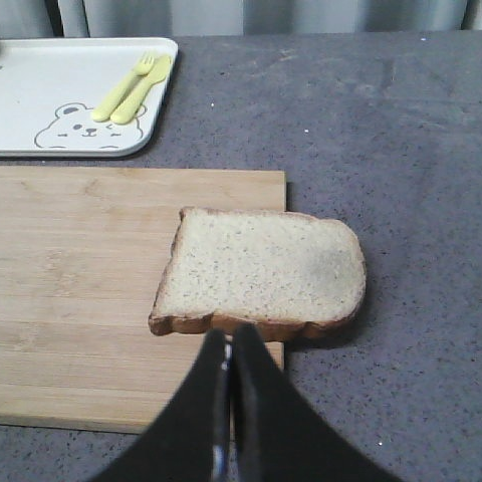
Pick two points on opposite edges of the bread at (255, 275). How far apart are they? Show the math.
Physical span ≈ 13.7 cm
Endpoints: (164, 270), (365, 281)
Span in the image = √((365 - 164)² + (281 - 270)²) = 201 px
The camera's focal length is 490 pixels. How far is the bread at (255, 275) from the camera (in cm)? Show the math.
Depth = focal length × physical span / span in the image = 490 × 13.7 / 201 = 33.4 cm
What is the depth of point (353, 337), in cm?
33.6
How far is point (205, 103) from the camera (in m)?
0.573
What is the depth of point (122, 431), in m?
0.295
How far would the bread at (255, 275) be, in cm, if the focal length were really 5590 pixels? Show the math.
Depth = focal length × physical span / span in the image = 5590 × 13.7 / 201 = 381.0 cm
